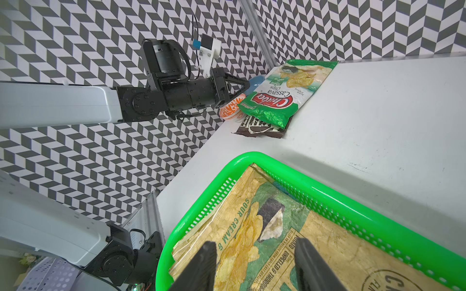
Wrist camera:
**Question:** how much further does the gripper need to advance to be level with the green basket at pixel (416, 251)
**Answer:** 2.7 centimeters

**Question:** For pointing straight at the green basket, is the needed shift up or down in the camera frame?
**Answer:** down

**Question:** For alignment with the green basket, what lateral step should the arm take?
**Answer:** 14.8 centimeters to the right

